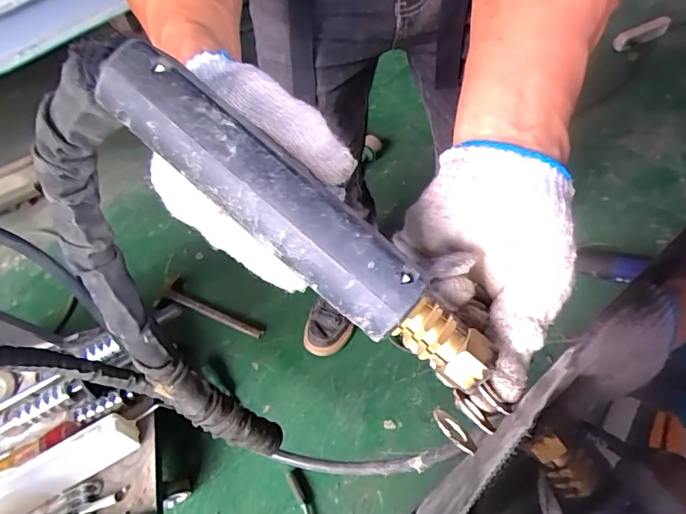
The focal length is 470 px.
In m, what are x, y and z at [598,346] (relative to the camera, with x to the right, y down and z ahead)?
(0.116, 0.040, 0.212)

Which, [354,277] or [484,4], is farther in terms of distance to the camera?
[484,4]

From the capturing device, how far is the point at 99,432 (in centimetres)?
83.8

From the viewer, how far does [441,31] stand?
1.770 ft

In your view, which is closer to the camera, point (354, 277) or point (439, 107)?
point (354, 277)

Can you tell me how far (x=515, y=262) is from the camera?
0.730 feet

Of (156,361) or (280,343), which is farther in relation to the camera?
(280,343)

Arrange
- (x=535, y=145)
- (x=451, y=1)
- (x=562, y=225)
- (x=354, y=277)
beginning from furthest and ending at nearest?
1. (x=451, y=1)
2. (x=535, y=145)
3. (x=562, y=225)
4. (x=354, y=277)

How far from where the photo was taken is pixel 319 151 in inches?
9.35

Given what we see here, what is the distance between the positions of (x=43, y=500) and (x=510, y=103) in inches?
39.95

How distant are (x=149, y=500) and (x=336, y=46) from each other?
2.693ft

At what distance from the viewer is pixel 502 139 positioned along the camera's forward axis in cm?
24.8

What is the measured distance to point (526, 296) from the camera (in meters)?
0.219

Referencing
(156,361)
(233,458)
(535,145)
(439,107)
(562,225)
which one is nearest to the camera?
(562,225)

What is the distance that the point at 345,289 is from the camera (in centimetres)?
19.3

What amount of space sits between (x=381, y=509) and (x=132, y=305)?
728 millimetres

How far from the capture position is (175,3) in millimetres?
316

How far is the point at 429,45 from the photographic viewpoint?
0.577 m

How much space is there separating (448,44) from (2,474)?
1.005m

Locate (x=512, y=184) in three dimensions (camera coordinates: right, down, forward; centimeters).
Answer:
(8.4, -3.6, 23.3)

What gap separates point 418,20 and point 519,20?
0.290 metres

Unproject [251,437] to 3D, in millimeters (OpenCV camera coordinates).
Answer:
(-105, 206, 533)

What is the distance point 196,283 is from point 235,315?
169 mm
